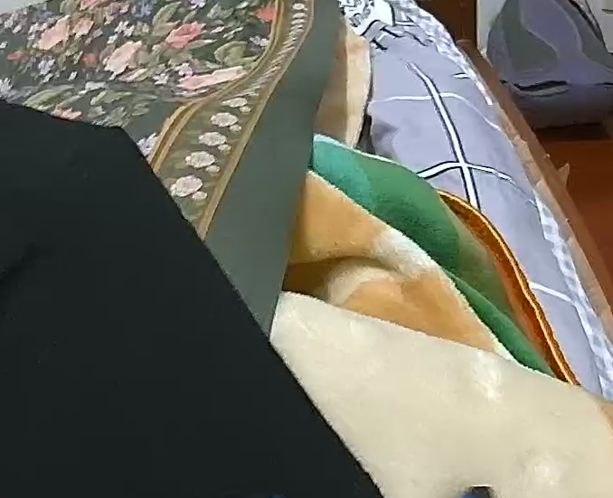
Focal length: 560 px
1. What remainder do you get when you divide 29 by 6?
Dividing 29 by 6 leaves a remainder of 5.
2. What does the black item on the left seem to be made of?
Smooth dark fabric
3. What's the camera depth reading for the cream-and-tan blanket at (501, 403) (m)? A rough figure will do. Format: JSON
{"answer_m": 0.12}
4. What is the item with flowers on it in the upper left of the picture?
A dark green floral-patterned fabric
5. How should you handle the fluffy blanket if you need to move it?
Grip a thick fold of it gently and lift slowly so it doesn't snag or drag other fabric along.
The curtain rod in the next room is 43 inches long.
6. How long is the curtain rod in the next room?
43 inches
